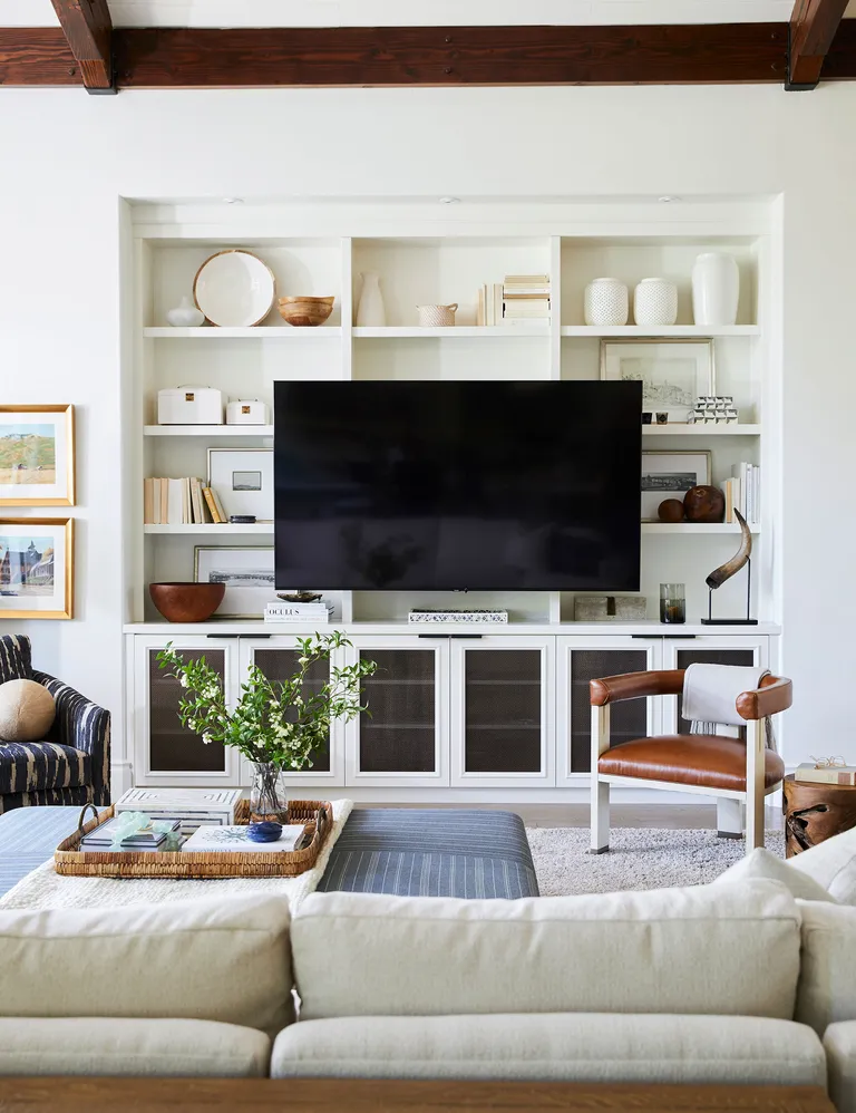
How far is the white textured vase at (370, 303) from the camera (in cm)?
514.8
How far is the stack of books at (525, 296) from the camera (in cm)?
506.6
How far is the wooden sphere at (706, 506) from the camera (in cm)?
508.6
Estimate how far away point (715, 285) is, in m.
5.051
